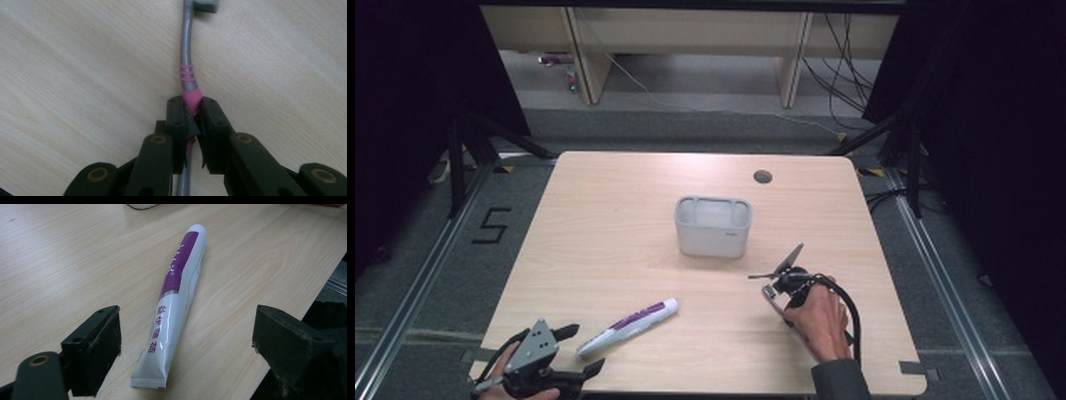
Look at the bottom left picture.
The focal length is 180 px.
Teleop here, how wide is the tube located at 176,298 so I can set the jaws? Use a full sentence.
A grasp on the tube located at 176,298 requires a jaw opening of about 0.027 metres.
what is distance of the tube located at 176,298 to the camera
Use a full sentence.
The image puts the tube located at 176,298 at a depth of 0.145 metres.
